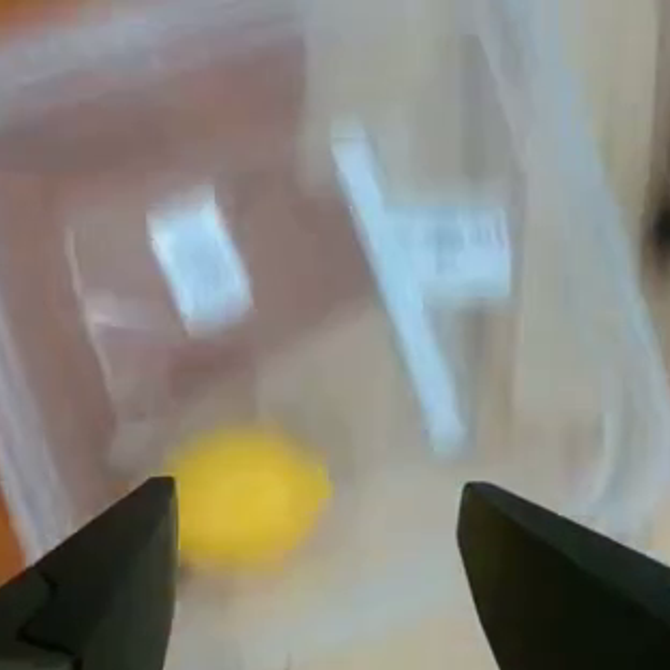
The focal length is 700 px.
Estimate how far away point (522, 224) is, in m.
0.252
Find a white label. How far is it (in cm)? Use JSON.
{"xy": [432, 237], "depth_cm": 25.0}
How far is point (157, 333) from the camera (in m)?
0.242
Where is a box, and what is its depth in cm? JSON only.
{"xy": [282, 321], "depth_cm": 24.6}
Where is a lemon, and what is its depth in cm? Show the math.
Position in the image: (243, 499)
Edges: (241, 427), (264, 573)
Apparent size = √((264 − 241)² + (573 − 427)²) = 148 px
Physical size ≈ 4.4 cm
Distance from the camera = focal length × physical size / apparent size = 700 × 4.4 / 148 = 20.8 cm
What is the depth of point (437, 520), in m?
0.247
